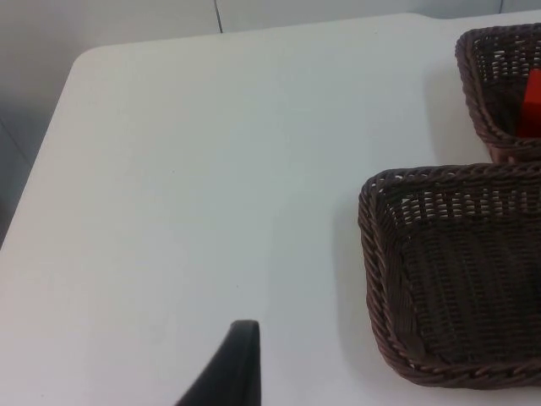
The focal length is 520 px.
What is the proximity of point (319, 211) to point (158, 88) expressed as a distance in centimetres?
30.1

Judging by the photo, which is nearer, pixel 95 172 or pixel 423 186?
pixel 423 186

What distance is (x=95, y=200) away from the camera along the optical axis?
1.831 feet

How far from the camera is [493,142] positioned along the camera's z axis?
0.460 metres

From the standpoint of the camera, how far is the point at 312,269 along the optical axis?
0.472m

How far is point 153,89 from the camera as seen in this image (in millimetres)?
678

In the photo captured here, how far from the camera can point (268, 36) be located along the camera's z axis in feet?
2.396

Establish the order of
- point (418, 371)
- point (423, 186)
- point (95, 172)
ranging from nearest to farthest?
point (418, 371), point (423, 186), point (95, 172)

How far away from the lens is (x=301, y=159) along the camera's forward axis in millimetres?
566

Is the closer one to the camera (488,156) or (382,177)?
(382,177)

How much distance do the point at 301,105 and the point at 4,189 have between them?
22.27 inches

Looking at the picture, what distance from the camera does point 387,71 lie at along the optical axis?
0.651 metres

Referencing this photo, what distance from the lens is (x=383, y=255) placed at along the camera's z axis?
40.1cm

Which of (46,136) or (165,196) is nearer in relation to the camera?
(165,196)

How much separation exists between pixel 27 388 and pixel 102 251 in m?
0.139

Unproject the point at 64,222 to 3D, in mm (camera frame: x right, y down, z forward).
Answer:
(-217, 10, 543)

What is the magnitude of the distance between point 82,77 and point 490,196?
546mm

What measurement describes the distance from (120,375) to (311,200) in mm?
241

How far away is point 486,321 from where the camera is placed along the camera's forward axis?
41.2 cm

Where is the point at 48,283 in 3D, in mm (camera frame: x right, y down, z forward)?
(-212, 67, 494)

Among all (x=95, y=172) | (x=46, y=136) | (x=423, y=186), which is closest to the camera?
(x=423, y=186)

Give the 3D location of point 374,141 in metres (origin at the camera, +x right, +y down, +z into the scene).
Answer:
(0.112, -0.078, 0.572)

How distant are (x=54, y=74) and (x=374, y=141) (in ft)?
1.677
